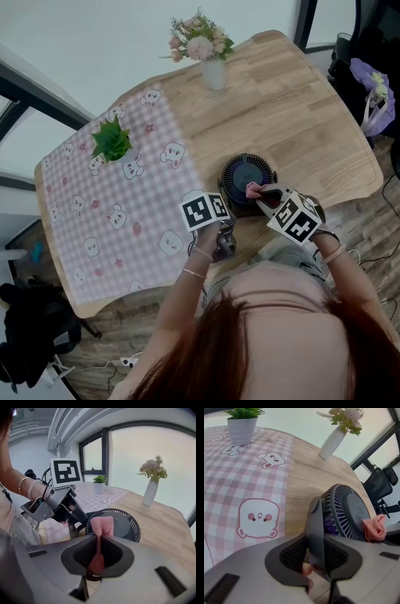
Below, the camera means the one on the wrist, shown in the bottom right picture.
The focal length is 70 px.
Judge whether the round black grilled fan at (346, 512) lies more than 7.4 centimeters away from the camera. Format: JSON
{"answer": true}
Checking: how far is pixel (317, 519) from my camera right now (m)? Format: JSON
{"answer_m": 0.111}
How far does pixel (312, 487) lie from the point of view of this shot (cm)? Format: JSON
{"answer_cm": 21.3}
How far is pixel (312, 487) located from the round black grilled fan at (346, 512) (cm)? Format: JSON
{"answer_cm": 13.9}
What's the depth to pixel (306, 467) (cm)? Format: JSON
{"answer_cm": 24.5}
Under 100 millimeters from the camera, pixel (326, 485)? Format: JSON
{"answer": false}
